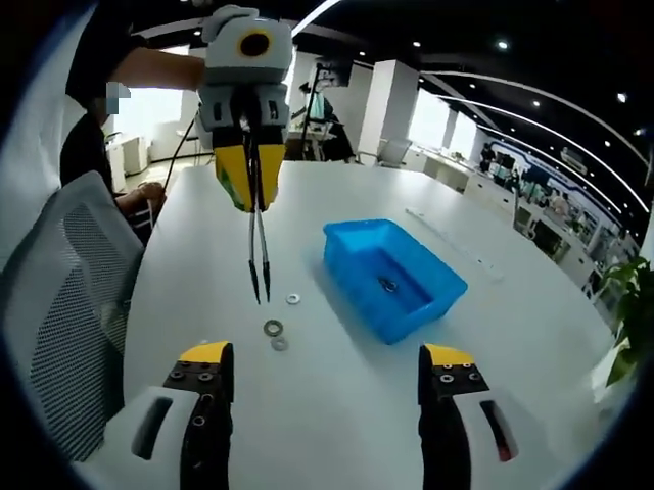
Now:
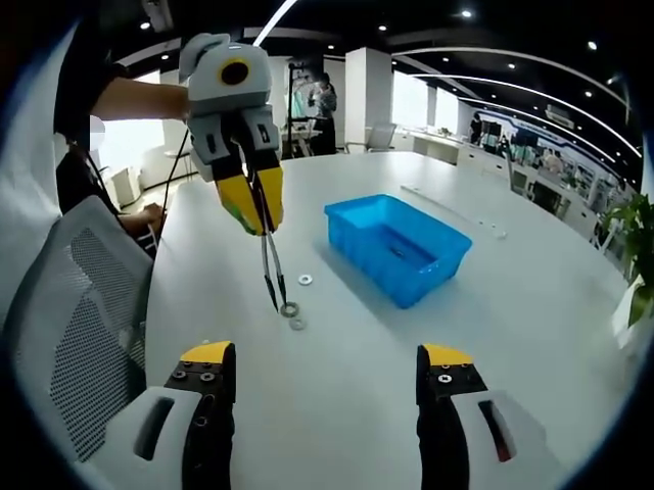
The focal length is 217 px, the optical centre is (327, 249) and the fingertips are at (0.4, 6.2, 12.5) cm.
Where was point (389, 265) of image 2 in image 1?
[380, 297]
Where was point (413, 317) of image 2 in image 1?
[397, 355]
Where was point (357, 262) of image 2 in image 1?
[347, 289]
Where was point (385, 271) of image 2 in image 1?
[375, 302]
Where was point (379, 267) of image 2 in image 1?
[369, 298]
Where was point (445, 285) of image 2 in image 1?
[433, 324]
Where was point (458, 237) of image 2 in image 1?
[454, 279]
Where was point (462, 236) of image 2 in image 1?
[459, 279]
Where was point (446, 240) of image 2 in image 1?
[441, 280]
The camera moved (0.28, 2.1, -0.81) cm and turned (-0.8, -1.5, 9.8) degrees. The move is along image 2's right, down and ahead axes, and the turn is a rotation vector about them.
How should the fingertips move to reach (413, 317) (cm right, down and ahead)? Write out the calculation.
Match in image 1: (397, 355)
Lens distortion: too large to triangulate
Estimated depth ≈ 20.0 cm
Right of the camera ≈ 8.7 cm
Down from the camera ≈ 6.9 cm
From the fingertips = (right, down, depth) - fingertips = (8.7, 6.9, 20.0) - (0.4, 6.2, 12.5) = (8.3, 0.7, 7.5) cm
Between the fingers? no
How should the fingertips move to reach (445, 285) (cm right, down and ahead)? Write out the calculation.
Match in image 1: (433, 324)
Lens distortion: too large to triangulate
Estimated depth ≈ 23.6 cm
Right of the camera ≈ 14.4 cm
Down from the camera ≈ 4.4 cm
From the fingertips = (right, down, depth) - fingertips = (14.4, 4.4, 23.6) - (0.4, 6.2, 12.5) = (14.0, -1.8, 11.1) cm
Between the fingers? no
